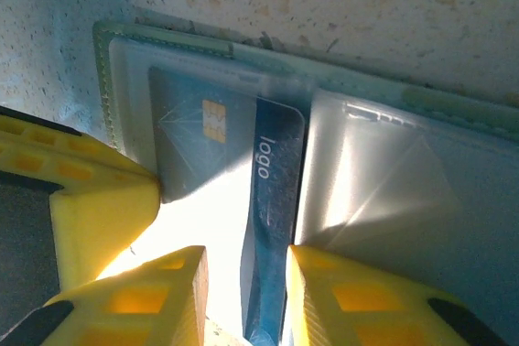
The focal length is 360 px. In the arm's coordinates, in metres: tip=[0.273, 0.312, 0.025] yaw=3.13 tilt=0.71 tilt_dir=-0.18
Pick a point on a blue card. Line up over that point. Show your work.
Blue card: pixel (273, 168)
Spot straight below the gripper: (270, 244)
Error right in the image ~ 0.001 m
Error up in the image ~ 0.024 m
Image right, in the arm's axes = (cos(yaw), sin(yaw)) = (cos(3.13), sin(3.13)) = (-1.000, 0.012)
Image up, in the arm's axes = (-sin(yaw), cos(yaw)) = (-0.012, -1.000)
Move = error right * image right + error up * image up = 0.001 * (-1.000, 0.012) + 0.024 * (-0.012, -1.000) = (-0.001, -0.024) m
Goal = tip + move = (0.273, 0.312) + (-0.001, -0.024) = (0.272, 0.288) m
Length of the move = sqrt((-0.001)**2 + (-0.024)**2) = 0.024 m
Lined up to begin with (within 0.02 m)? 0.024 >= 0.02, so no
